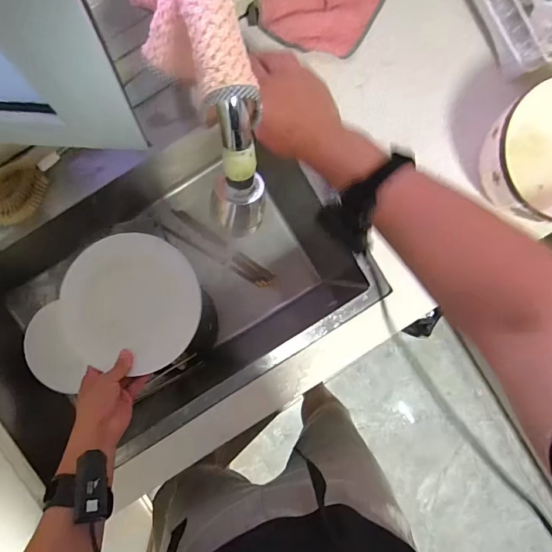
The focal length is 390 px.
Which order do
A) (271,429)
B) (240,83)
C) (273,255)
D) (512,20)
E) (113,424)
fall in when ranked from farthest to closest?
(271,429)
(273,255)
(512,20)
(113,424)
(240,83)

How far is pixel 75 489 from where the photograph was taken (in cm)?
40.4

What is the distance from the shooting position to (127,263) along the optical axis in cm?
57.1

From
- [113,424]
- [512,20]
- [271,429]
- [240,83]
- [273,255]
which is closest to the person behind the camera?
[240,83]

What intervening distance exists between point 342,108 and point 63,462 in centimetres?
64.0

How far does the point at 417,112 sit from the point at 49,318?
0.69 metres

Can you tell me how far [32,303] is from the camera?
2.428 feet

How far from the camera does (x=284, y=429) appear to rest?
143.8cm

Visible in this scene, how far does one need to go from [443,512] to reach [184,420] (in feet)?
4.64

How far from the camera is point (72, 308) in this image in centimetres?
57.5

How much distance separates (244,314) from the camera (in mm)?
823

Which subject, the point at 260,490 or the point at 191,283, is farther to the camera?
the point at 260,490

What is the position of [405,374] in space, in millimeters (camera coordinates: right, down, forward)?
(480, 381, 1552)

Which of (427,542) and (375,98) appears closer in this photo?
(375,98)

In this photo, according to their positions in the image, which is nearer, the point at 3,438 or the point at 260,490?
the point at 3,438

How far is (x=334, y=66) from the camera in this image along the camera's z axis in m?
0.64

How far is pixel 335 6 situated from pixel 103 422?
69.7cm

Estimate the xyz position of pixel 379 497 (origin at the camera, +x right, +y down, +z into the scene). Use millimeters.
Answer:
(151, 331, 591)

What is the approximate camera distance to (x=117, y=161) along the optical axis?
1.870 ft

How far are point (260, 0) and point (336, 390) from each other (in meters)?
1.29

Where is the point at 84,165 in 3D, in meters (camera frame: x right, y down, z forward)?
(-0.285, -0.161, 0.561)

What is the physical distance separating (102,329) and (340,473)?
457mm

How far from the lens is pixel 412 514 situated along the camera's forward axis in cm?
155.2
